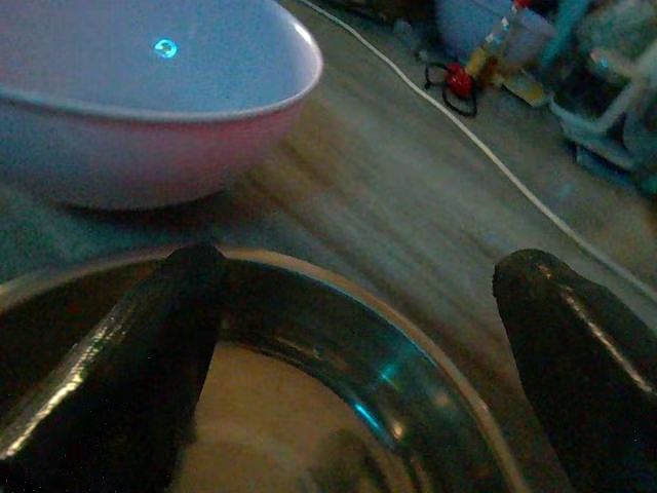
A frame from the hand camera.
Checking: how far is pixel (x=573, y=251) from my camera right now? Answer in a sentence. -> From the lens, pixel (x=573, y=251) is about 10.3 inches away.
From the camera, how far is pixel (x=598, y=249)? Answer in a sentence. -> Pixel (x=598, y=249) is at a depth of 10.8 inches.
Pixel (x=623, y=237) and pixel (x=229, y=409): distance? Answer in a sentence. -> The vector from pixel (x=623, y=237) to pixel (x=229, y=409) has a length of 12.1 inches.
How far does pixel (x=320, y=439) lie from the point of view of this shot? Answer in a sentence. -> From the viewpoint of this photo, pixel (x=320, y=439) is 4.9 inches away.
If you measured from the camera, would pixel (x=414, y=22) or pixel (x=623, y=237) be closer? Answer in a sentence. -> Comparing how far pixel (x=414, y=22) and pixel (x=623, y=237) are from the camera, the nearer is pixel (x=623, y=237).
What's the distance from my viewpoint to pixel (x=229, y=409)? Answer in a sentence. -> From the lens, pixel (x=229, y=409) is about 4.8 inches away.
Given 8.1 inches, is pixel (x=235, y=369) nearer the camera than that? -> Yes.
